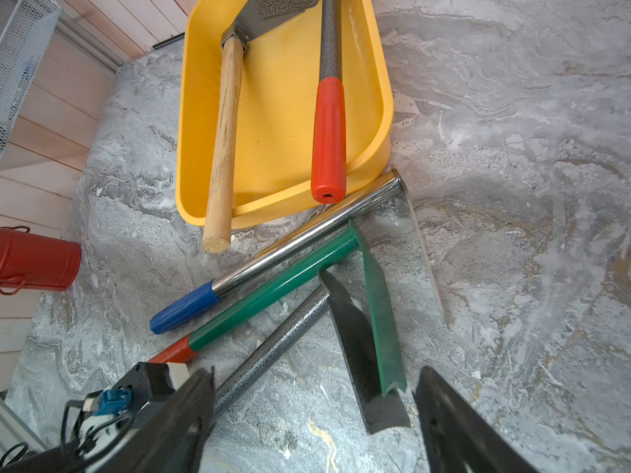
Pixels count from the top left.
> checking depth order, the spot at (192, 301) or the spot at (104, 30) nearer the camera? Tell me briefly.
Should be the spot at (192, 301).
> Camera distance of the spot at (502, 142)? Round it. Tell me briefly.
Roughly 9 inches.
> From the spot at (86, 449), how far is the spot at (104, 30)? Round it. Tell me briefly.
They're about 30 inches apart.
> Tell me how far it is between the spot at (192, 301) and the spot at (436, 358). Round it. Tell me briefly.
About 11 inches, straight-line.
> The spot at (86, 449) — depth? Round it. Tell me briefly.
8 inches, roughly.
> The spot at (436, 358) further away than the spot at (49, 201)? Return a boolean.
False
